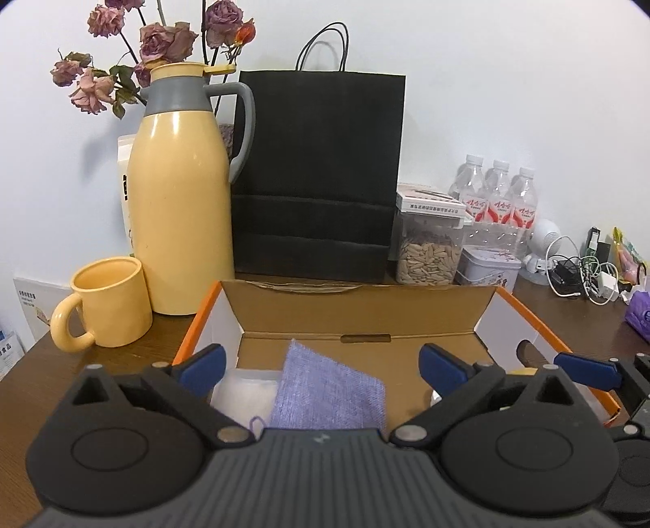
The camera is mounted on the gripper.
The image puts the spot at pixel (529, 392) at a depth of 7 centimetres.
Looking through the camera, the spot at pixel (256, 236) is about 47 centimetres away.
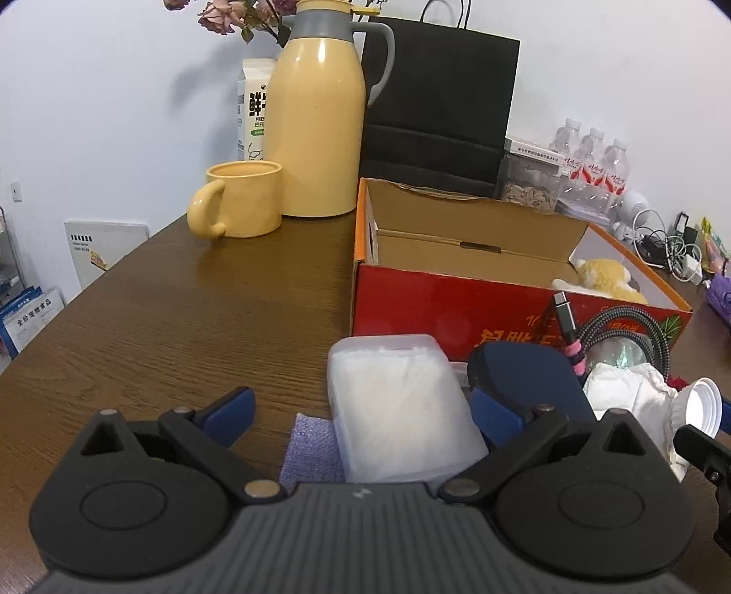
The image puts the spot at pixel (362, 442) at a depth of 13 centimetres.
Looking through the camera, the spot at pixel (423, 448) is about 13 centimetres away.
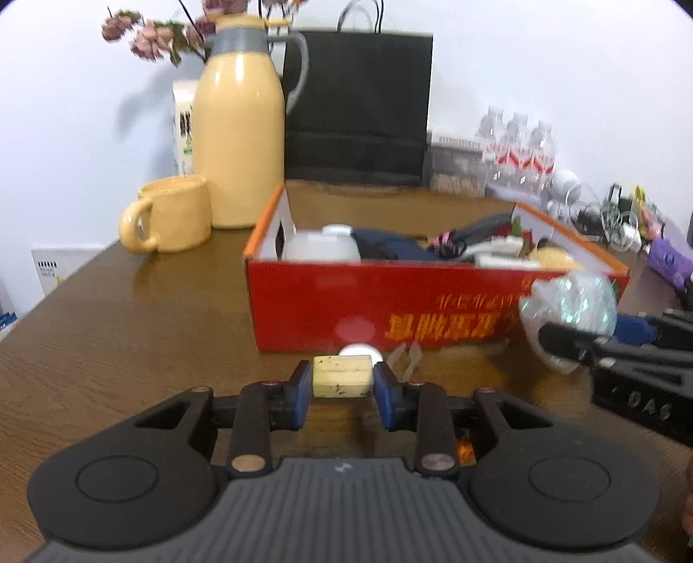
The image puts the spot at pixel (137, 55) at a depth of 33 centimetres.
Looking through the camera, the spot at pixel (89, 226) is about 71 centimetres away.
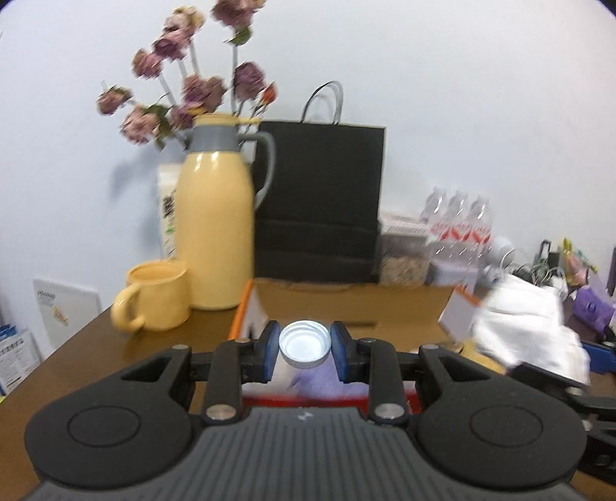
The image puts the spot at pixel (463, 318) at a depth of 39 centimetres.
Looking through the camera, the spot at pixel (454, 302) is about 41 centimetres away.
